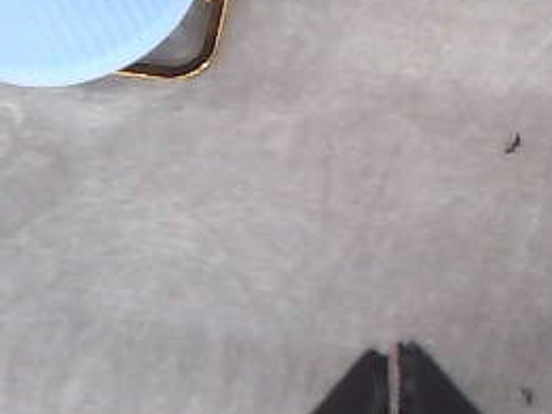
[request] I'd like the distance from the camera to pixel (125, 347).
[reply] 30.2 cm.
[request] What's the camera depth reading for pixel (79, 210)?
[reply] 32.4 cm.
[request] Tell me how far into the scene pixel (309, 303) sits, measured from the camera.
[reply] 29.5 cm.
[request] Depth of pixel (130, 212) from the viewer?
[reply] 32.0 cm.
[request] Could you estimate how far pixel (280, 174) is from the camera?
[reply] 31.4 cm.
[request] Distance, pixel (462, 163) to pixel (60, 55)?
[reply] 12.6 cm.
[request] How far into the scene is pixel (462, 163), counting from the camera?
[reply] 30.2 cm.
